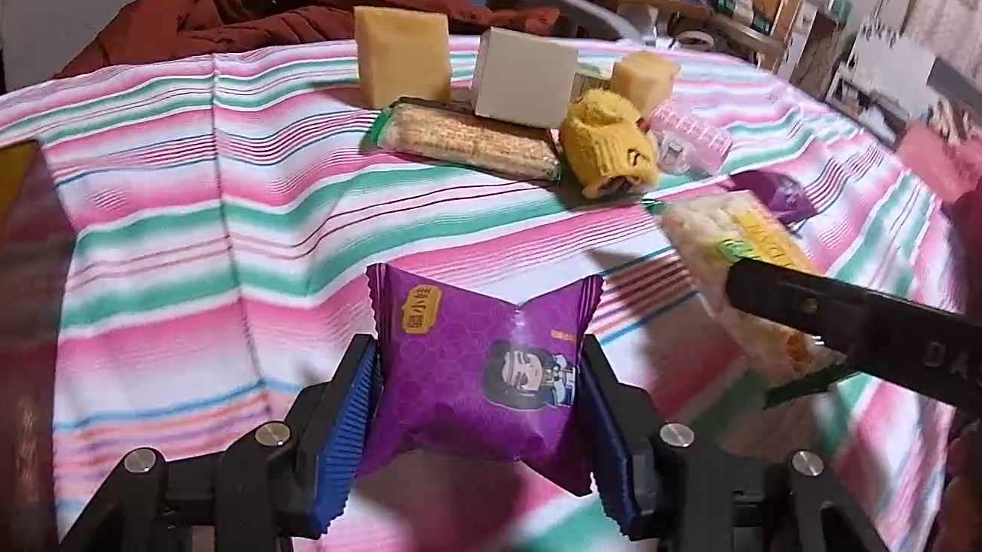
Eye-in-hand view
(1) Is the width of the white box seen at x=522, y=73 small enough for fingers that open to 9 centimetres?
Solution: Yes
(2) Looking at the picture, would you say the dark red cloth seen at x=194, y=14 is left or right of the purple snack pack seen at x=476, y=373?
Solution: Left
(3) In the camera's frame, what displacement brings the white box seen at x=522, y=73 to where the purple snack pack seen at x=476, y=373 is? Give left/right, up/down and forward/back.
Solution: Left 2.7 centimetres; down 11.3 centimetres; back 15.1 centimetres
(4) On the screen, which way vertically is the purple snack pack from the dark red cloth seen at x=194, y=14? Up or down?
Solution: Down
